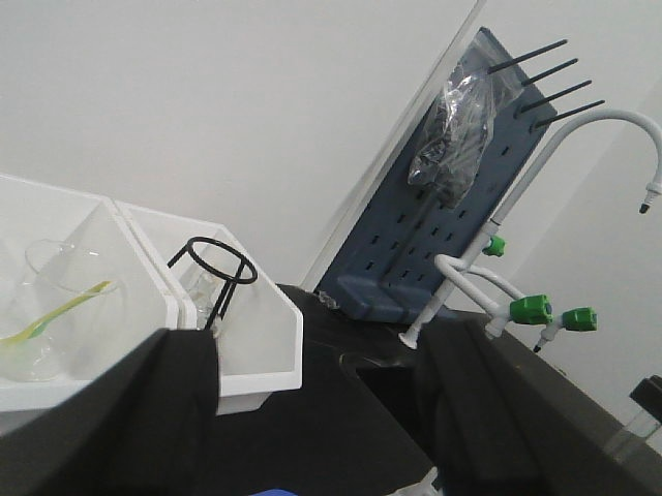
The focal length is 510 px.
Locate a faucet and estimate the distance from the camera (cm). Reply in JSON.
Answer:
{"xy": [537, 161], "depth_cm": 88.9}

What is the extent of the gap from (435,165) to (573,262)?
0.815 m

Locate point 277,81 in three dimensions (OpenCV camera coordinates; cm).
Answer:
(-5.7, -20.2, 70.6)

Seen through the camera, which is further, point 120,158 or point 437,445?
point 120,158

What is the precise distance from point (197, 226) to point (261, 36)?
255 mm

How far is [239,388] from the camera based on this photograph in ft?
1.520

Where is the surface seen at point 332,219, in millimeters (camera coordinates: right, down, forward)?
(25, -14, 924)

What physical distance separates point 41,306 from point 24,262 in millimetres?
74

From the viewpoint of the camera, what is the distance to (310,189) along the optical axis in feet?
2.834

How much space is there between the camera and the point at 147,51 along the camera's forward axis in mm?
576

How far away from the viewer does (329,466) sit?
552 mm

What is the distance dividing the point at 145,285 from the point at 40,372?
0.105 m

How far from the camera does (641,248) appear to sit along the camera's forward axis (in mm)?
1320

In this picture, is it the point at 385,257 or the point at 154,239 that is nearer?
the point at 154,239

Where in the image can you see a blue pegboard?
(478,215)

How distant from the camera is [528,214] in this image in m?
1.375

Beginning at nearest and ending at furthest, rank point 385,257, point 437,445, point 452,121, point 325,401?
1. point 437,445
2. point 325,401
3. point 452,121
4. point 385,257

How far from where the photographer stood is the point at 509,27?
886 mm

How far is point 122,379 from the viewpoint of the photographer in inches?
3.43
